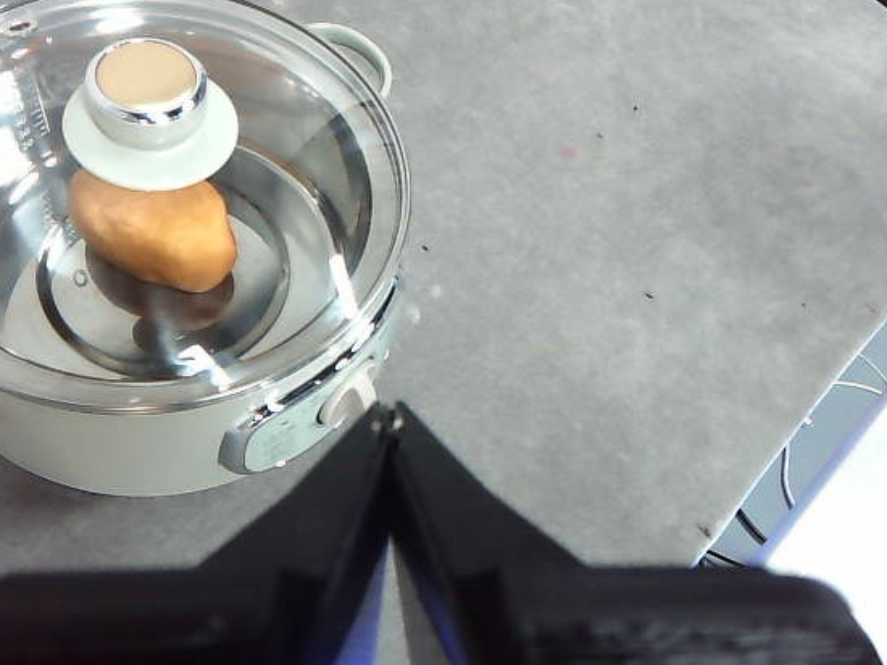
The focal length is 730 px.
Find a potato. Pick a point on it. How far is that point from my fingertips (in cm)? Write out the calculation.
Where the fingertips would meet: at (387, 427), depth ≈ 13.3 cm
Potato: at (170, 238), depth ≈ 36.6 cm
Ahead = object depth − fingertip depth = 36.6 − 13.3 = 23.3 cm
Right of the fingertips ≈ -10.9 cm
Down from the fingertips ≈ -4.8 cm
Total distance = √(ahead² + right² + down²) = √(23.3² + (-10.9)² + (-4.8)²) = 26.2 cm
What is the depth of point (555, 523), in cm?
43.2
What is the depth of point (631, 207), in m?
0.563
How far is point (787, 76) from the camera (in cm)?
67.2
